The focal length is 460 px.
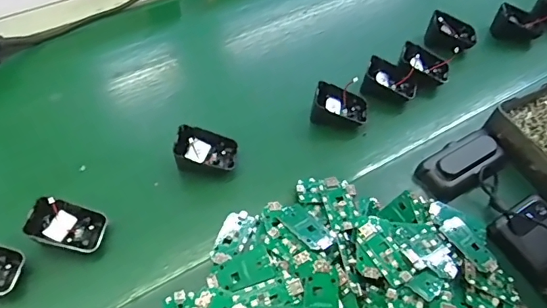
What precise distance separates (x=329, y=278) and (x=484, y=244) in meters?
0.176

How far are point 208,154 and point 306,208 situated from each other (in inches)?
4.95

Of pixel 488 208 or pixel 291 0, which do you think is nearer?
pixel 488 208

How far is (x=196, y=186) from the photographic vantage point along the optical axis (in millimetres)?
512

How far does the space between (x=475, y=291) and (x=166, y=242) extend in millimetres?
313

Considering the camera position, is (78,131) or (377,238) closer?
(377,238)

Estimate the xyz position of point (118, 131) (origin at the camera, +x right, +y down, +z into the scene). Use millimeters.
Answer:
(-182, -26, 537)

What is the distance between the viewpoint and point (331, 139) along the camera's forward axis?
570 millimetres

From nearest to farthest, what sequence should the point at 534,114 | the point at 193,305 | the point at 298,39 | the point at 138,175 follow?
the point at 193,305 → the point at 138,175 → the point at 534,114 → the point at 298,39

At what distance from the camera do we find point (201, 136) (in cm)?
51.5

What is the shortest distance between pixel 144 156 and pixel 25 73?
8.93 inches

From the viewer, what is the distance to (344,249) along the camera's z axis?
1.461ft

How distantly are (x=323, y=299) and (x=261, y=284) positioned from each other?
0.057 meters

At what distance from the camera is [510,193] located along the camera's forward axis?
1.714 ft

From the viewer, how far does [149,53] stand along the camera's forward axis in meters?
0.619

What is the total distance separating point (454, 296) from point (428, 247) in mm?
51

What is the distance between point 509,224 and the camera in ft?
1.574

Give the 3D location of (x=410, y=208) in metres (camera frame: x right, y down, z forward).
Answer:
(0.147, 0.058, 0.490)

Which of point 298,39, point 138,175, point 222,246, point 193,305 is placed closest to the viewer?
point 193,305

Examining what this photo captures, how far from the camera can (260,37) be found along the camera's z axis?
2.174ft

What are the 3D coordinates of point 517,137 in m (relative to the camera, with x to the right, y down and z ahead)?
(0.280, -0.018, 0.525)

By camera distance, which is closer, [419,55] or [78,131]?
[78,131]

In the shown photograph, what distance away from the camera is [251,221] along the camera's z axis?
0.479 m
